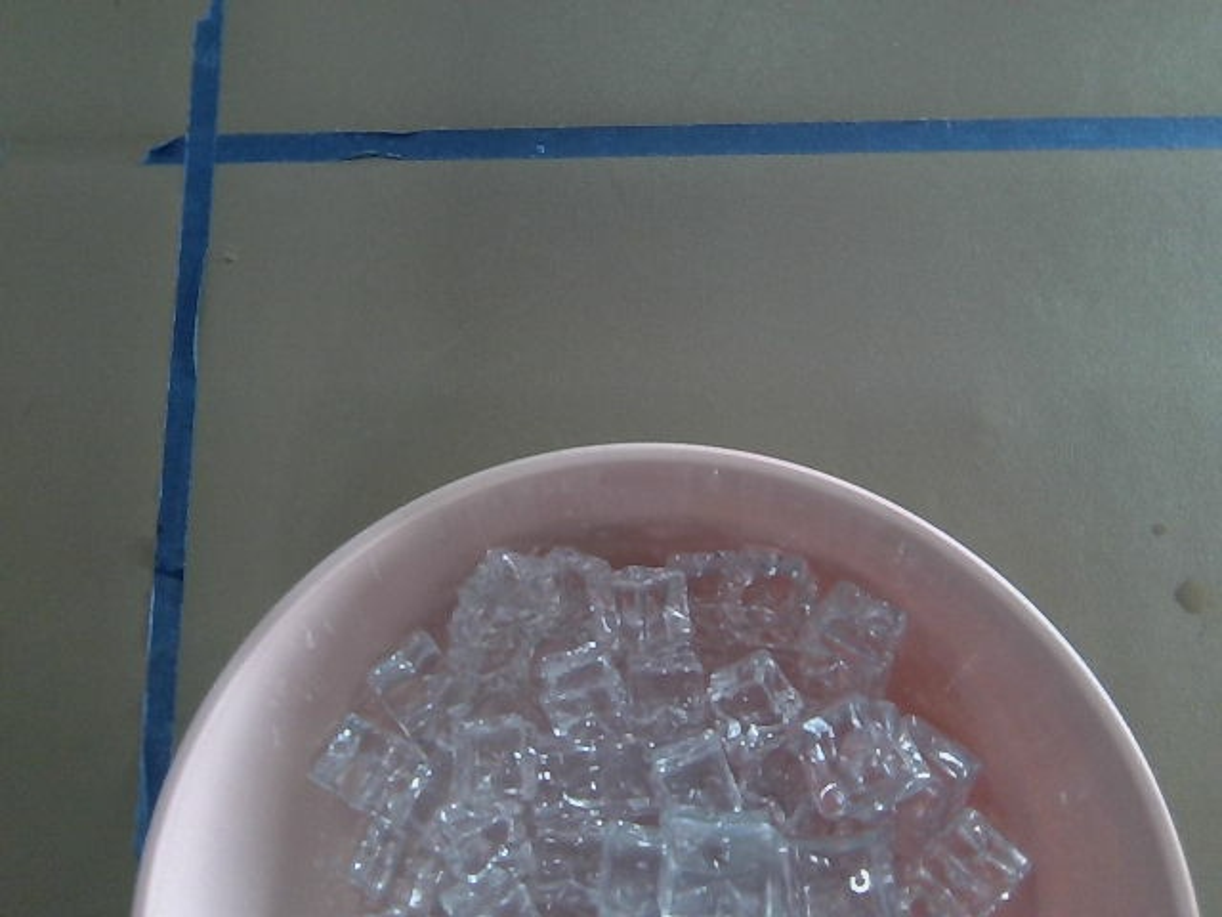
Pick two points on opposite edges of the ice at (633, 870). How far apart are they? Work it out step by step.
Physical size ≈ 1.5 cm
Opposite edges: (601, 868), (660, 872)
Size in the image = √((660 - 601)² + (872 - 868)²) = 59 px
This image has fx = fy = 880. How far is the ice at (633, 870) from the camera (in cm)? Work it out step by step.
Depth = focal length · physical size / size in the image = 880 · 1.5 / 59 = 22.4 cm
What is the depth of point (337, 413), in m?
0.284
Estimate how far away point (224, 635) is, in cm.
27.9
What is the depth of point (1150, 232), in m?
0.273
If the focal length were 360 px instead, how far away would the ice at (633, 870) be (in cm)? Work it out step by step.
Depth = focal length · physical size / size in the image = 360 · 1.5 / 59 = 9.2 cm
